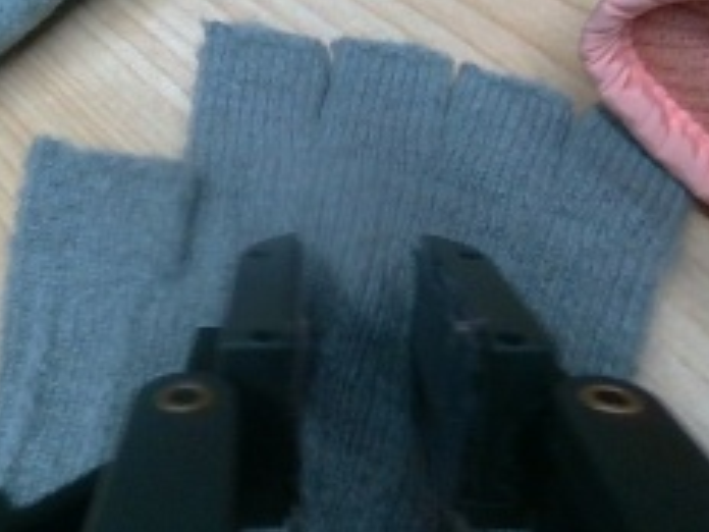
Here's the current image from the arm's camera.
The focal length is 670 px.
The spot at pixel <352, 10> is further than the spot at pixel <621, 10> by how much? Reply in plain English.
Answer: The additional distance from the camera to the spot at pixel <352, 10>, beyond the spot at pixel <621, 10>, is 3.5 cm.
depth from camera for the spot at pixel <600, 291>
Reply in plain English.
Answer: Relative to the camera, the spot at pixel <600, 291> sits at a depth of 10.1 cm.
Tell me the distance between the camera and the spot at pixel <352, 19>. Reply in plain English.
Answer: Looking through the camera, the spot at pixel <352, 19> is about 14.4 cm away.
